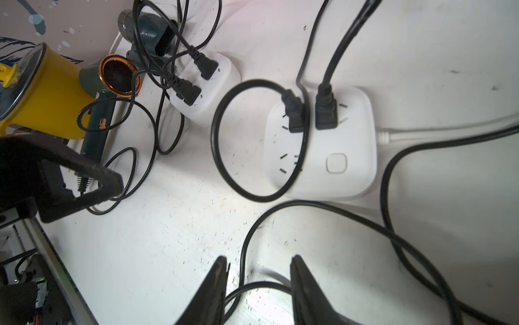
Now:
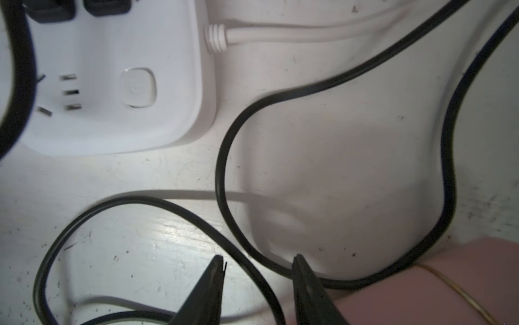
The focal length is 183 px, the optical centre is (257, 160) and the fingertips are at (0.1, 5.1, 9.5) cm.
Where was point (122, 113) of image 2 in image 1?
[326, 175]
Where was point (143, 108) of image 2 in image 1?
[339, 173]
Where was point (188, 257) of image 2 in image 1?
[342, 255]
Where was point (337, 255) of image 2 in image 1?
out of view
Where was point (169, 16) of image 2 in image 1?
[359, 128]
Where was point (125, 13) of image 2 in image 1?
[334, 128]
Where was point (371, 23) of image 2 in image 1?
out of view
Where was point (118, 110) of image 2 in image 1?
[324, 174]
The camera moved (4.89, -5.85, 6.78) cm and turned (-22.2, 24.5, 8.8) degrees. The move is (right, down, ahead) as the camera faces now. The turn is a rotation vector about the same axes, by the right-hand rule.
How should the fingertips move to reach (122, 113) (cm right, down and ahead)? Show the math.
Same point in image 1: (326, 175)
Lens distortion: small
Without the rotation = (326, 175) rotated by (22.2, -24.5, -8.8) degrees = (241, 98)
Shift in x = 241 - 122 = 119 px
Pixels from centre = 241 - 257 = -16 px
Depth = (focal length · move right - pixels from centre · move ahead) / shift = (183 · 4.89 - (-16) · 6.78) / 119 = (894.87 - (-108.48)) / 119 = 1003.35 / 119 = 8.4 cm
Right of the camera ≈ -6.3 cm
Down from the camera ≈ -2.0 cm
From the fingertips = (right, down, depth) - fingertips = (-6.3, -2.0, 8.4) - (0.1, 5.1, 9.5) = (-6.4, -7.1, -1.1) cm
Between the fingers? no
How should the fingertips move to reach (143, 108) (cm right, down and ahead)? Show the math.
Same point in image 1: (339, 173)
Lens distortion: small
Without the rotation = (339, 173) rotated by (22.2, -24.5, -8.8) degrees = (253, 95)
Shift in x = 253 - 143 = 110 px
Pixels from centre = 253 - 257 = -4 px
Depth = (focal length · move right - pixels from centre · move ahead) / shift = (183 · 4.89 - (-4) · 6.78) / 110 = (894.87 - (-27.12)) / 110 = 921.99 / 110 = 8.4 cm
Right of the camera ≈ -5.3 cm
Down from the camera ≈ -2.2 cm
From the fingertips = (right, down, depth) - fingertips = (-5.3, -2.2, 8.4) - (0.1, 5.1, 9.5) = (-5.4, -7.3, -1.1) cm
Between the fingers? no
